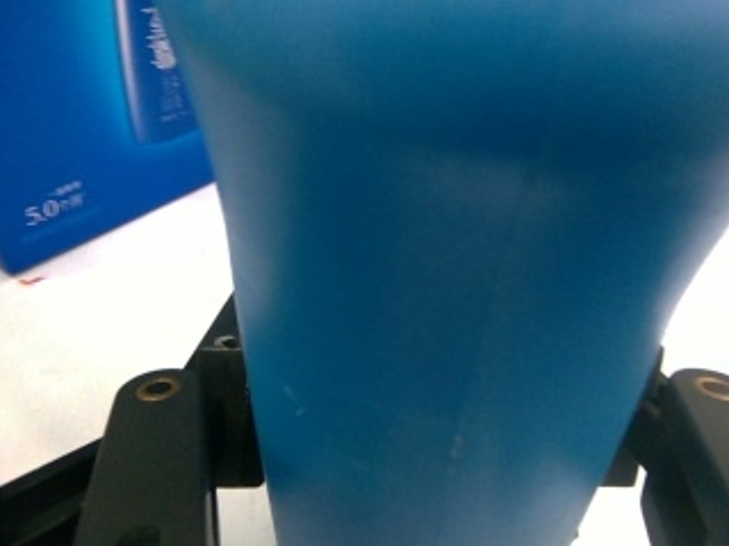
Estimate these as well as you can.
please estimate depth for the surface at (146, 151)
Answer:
about 30.8 cm
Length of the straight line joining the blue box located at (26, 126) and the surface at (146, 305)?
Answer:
about 10.8 cm
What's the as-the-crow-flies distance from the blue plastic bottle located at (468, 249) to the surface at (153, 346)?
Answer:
about 22.6 cm
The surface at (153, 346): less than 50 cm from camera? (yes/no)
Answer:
yes
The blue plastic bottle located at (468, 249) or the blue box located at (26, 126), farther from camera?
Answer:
the blue box
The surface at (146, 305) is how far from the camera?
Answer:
about 25.9 cm
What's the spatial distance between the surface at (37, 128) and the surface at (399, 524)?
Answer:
about 27.4 cm
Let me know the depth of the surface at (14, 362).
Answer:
about 22.4 cm
